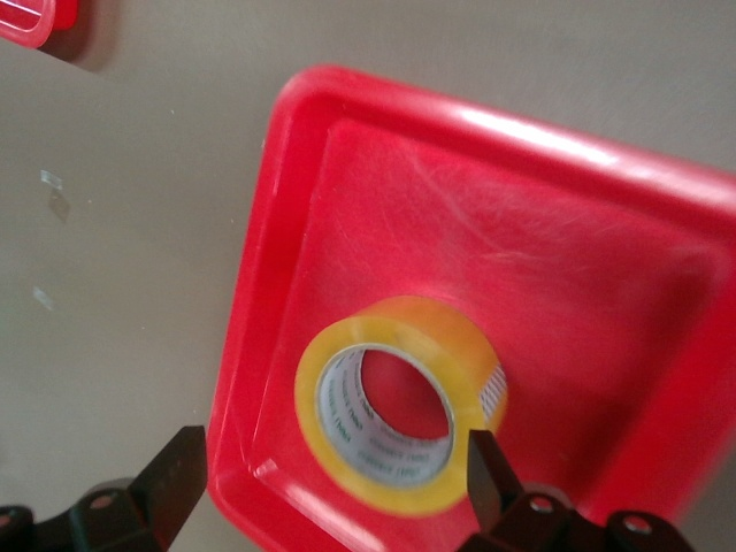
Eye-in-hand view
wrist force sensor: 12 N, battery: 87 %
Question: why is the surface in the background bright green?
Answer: The background surface is grey, not bright green.

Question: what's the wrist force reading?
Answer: The wrist force sensor reads 12 N.

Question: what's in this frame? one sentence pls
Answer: A roll of yellow tape sits in a red plastic tray on a grey surface, with two black gripper fingers at the bottom and part of another red object in the top left corner.

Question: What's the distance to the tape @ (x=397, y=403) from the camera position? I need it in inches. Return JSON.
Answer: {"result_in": 11.3}

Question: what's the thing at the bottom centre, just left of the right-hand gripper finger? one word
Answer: Tape

